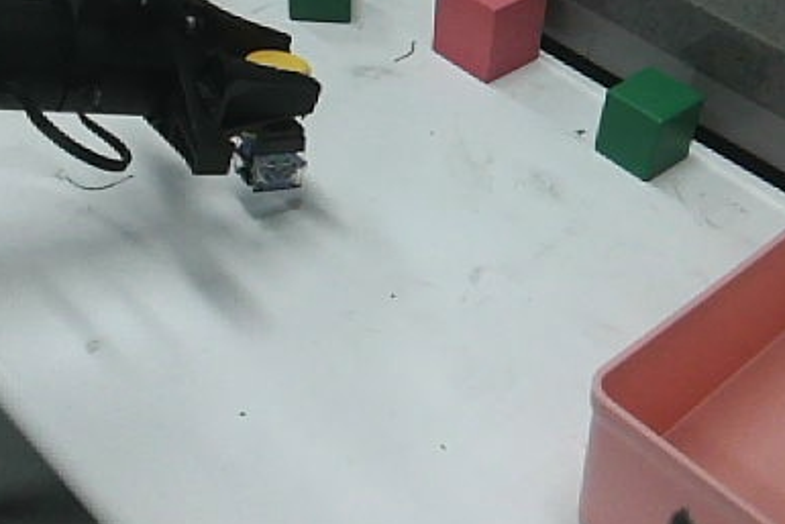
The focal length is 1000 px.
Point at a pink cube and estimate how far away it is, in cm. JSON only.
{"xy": [490, 17], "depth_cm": 71.1}
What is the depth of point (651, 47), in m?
0.711
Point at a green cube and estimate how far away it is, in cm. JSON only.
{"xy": [653, 109], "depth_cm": 65.9}
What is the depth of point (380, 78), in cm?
74.5
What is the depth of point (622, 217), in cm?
66.1
